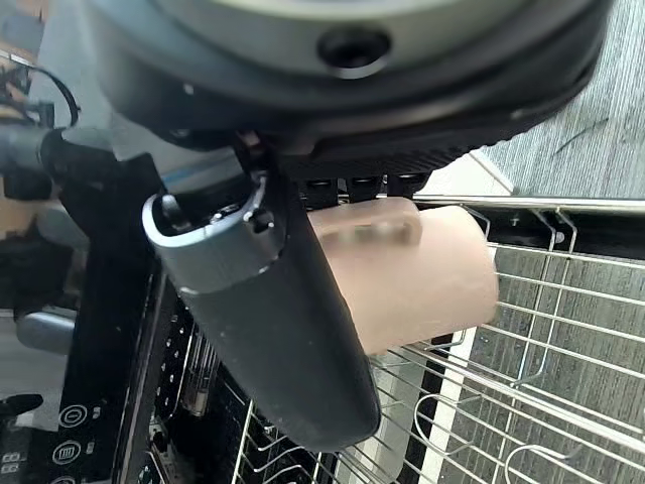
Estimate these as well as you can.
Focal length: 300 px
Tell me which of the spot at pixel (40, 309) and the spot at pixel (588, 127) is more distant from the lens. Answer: spot at pixel (588, 127)
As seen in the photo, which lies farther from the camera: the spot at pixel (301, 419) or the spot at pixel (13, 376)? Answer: spot at pixel (13, 376)
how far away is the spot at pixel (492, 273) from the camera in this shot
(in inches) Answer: 5.7
